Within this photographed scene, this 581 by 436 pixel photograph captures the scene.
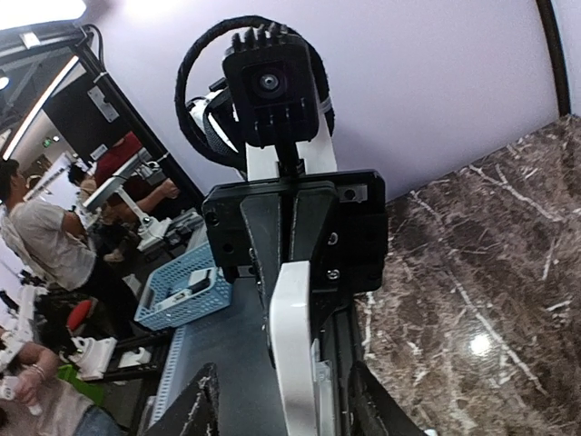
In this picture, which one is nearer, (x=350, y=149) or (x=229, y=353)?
(x=229, y=353)

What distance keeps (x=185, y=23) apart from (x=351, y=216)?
0.60 m

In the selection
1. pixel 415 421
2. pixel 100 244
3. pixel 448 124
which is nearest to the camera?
pixel 415 421

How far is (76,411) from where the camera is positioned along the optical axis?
2.152 ft

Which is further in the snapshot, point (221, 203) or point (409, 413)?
point (409, 413)

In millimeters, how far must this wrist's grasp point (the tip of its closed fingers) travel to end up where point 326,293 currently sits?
67

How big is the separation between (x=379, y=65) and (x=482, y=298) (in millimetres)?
492

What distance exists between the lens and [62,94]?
25.13 inches

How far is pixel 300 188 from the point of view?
5.95 inches

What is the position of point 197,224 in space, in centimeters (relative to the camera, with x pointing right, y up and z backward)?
(-33.9, -2.4, -121.8)

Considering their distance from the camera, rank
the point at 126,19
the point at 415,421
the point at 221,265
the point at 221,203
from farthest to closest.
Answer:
the point at 126,19 → the point at 415,421 → the point at 221,265 → the point at 221,203

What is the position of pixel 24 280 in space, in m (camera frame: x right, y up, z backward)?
(-2.778, -0.660, -2.508)

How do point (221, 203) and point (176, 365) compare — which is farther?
point (176, 365)

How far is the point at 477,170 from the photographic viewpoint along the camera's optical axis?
0.61m

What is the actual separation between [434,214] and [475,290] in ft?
0.70

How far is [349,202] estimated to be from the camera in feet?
0.56

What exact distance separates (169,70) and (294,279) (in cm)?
65.8

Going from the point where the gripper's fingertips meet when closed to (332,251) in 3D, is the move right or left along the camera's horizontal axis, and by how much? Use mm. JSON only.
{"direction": "right", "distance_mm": 26}

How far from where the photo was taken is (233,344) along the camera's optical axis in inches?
24.88

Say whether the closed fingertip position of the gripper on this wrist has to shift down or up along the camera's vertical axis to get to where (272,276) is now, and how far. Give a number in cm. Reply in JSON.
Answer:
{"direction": "up", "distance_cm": 3.0}

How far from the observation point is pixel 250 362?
1.870ft

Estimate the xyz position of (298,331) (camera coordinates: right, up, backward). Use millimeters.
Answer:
(4, -29, -77)

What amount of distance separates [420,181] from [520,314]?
1.459ft

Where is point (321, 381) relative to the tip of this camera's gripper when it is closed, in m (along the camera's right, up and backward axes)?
(0.065, -0.213, -0.363)

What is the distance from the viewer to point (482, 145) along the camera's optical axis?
664mm

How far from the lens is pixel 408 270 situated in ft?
1.77

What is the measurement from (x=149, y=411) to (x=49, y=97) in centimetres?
82.0
